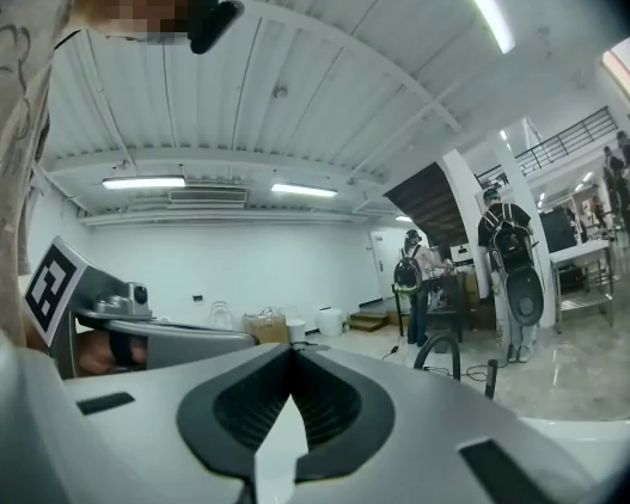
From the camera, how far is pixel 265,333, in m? Roughly 2.45 m.
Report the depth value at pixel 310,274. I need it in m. Roughly 3.97 m.
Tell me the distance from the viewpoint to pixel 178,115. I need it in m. Roughly 1.28 m.
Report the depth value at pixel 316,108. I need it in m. Roughly 1.72 m.
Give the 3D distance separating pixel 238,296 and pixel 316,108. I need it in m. Roughly 3.20 m.
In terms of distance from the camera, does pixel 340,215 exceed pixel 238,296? Yes.
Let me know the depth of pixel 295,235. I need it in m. Roughly 4.02 m.
